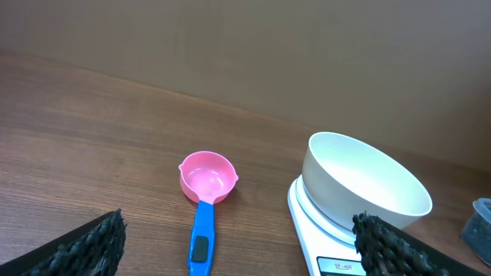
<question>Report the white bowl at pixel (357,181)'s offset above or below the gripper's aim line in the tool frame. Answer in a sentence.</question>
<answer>The up/down offset of the white bowl at pixel (357,181) from the tool axis, in the gripper frame, is 6.3 in down.</answer>
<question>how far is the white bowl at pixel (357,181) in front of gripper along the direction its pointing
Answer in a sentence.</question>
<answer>For the fingertips to be even with the white bowl at pixel (357,181), the arm must advance 9.9 in.</answer>
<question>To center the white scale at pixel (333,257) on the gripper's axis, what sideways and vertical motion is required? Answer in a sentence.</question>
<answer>The in-plane displacement from the gripper axis to the white scale at pixel (333,257) amounts to 4.0 in to the right and 7.0 in down.</answer>
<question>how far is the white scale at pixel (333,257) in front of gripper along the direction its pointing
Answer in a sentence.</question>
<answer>For the fingertips to be even with the white scale at pixel (333,257), the arm must advance 5.0 in.</answer>
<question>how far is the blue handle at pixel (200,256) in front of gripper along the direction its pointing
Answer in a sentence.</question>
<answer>For the fingertips to be even with the blue handle at pixel (200,256), the arm must advance 4.0 in.</answer>
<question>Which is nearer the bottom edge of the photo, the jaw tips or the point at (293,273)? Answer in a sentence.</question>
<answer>The point at (293,273) is nearer the bottom of the photo than the jaw tips.</answer>
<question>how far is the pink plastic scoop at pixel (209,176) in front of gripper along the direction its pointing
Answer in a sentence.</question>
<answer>For the fingertips to be even with the pink plastic scoop at pixel (209,176), the arm must advance 8.5 in.</answer>
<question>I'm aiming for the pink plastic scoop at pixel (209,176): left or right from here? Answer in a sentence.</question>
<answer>Measured against the claw, the pink plastic scoop at pixel (209,176) lies left.</answer>
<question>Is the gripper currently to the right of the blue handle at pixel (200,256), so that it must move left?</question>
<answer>Yes.</answer>
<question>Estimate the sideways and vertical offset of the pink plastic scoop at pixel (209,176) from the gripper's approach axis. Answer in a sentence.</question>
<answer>To center the pink plastic scoop at pixel (209,176) on the tool axis, the gripper moves 2.0 in to the left and 5.0 in down.</answer>
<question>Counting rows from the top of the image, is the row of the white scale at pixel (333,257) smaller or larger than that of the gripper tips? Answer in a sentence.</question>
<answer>The row number is larger for the white scale at pixel (333,257).</answer>
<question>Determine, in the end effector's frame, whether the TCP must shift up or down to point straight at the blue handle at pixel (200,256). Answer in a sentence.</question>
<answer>For pointing at the blue handle at pixel (200,256), the required vertical shift in the tool frame is down.</answer>
